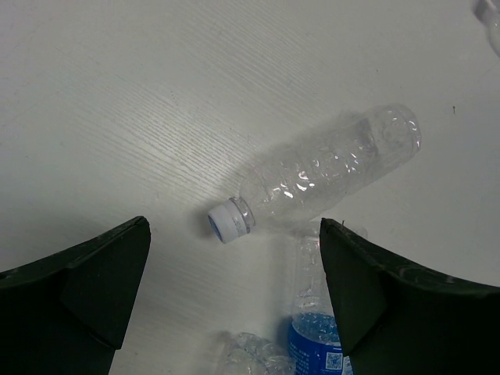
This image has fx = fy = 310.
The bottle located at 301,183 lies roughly 11.7 cm from the fingertips.
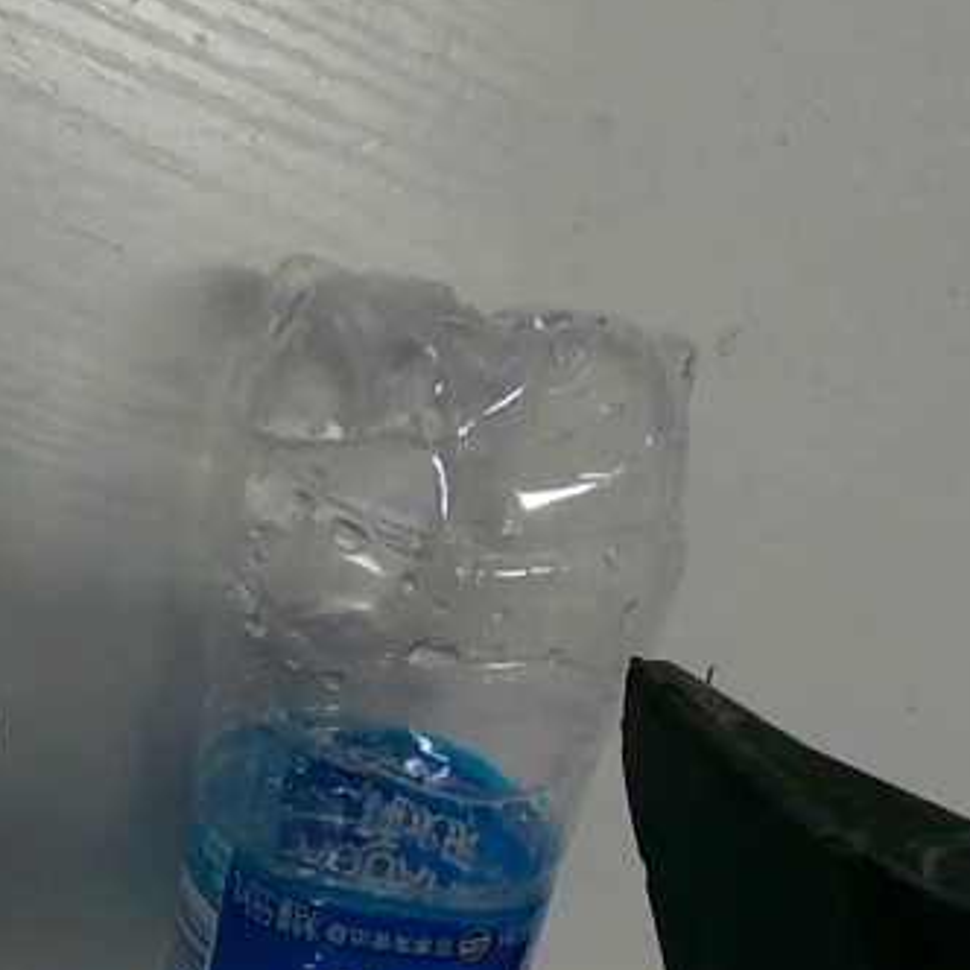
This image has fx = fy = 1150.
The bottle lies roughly 6.5 cm from the fingertips.
